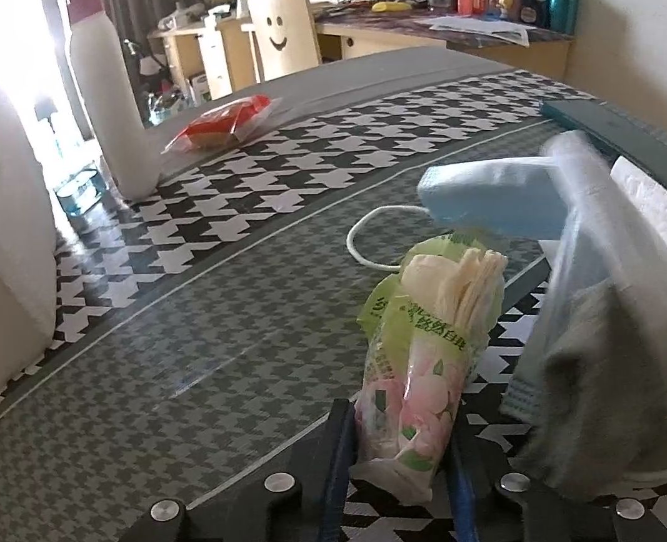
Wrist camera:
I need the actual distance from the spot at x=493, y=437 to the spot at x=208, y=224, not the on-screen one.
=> 18.9 centimetres
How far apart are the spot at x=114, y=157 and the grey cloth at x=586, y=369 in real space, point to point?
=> 29.0 centimetres
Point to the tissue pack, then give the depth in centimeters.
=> x=429, y=337, 9.6 centimetres
